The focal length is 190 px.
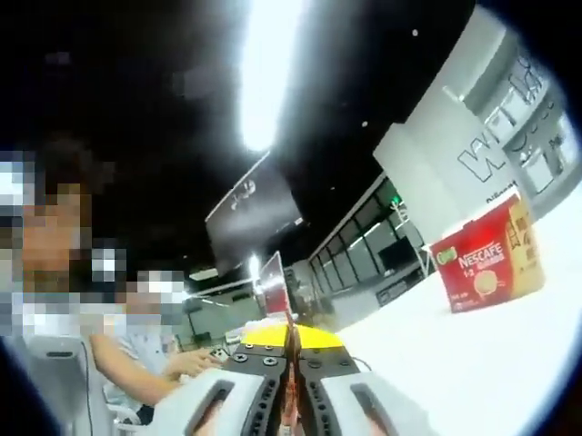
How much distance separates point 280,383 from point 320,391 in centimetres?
1.6

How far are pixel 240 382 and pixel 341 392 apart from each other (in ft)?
0.116

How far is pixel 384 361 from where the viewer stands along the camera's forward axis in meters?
0.286

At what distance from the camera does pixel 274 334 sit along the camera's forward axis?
9.3 cm

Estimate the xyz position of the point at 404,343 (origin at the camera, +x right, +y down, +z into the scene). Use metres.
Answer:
(0.236, 0.231, 0.304)

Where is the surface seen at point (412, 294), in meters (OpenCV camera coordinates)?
(0.476, 0.241, 0.625)

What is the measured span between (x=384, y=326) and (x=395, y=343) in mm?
173

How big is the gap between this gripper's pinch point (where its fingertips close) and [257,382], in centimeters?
7.8

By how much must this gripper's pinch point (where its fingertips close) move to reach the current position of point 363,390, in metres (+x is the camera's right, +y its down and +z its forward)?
(0.013, -0.003, -0.082)

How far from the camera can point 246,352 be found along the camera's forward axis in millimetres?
74

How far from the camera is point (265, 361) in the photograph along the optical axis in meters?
0.068

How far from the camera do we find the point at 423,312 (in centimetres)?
39.4

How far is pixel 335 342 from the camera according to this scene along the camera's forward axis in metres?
0.082

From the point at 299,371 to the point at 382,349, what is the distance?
404 millimetres

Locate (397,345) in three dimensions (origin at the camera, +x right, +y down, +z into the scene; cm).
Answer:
(22.8, 24.1, 31.6)

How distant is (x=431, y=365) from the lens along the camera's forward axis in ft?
0.560

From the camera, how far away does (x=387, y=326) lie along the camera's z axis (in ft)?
1.538

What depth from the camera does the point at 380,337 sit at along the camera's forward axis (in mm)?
424

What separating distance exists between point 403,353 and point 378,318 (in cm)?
37.2
